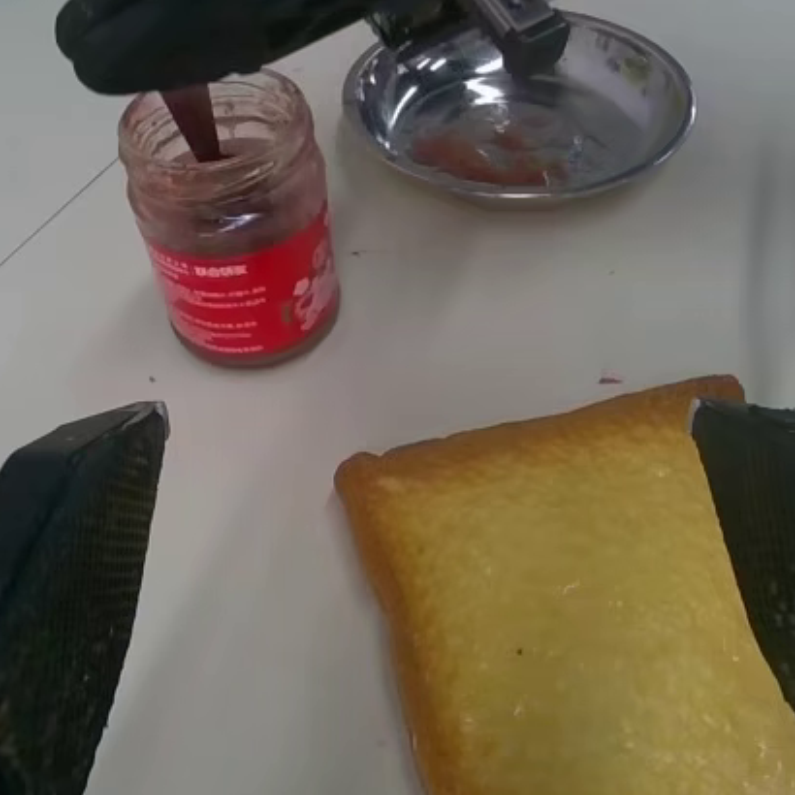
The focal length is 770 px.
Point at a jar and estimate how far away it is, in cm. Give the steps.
Pixel: (235, 225)
Endpoints: (145, 241), (325, 206)
Span in pixels = √((325 - 145)² + (241 - 206)²) = 183 px
Actual span ≈ 5.2 cm
Depth = focal length × actual span / span in pixels = 770 × 5.2 / 183 = 21.9 cm
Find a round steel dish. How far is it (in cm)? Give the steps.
Pixel: (493, 138)
Endpoints: (366, 144), (689, 85)
Span in pixels = √((689 - 366)² + (144 - 85)²) = 328 px
Actual span ≈ 13.1 cm
Depth = focal length × actual span / span in pixels = 770 × 13.1 / 328 = 30.8 cm
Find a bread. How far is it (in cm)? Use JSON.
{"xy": [584, 673], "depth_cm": 16.3}
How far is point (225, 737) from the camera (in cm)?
18.1
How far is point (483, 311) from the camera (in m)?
0.27
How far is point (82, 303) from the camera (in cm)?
28.0
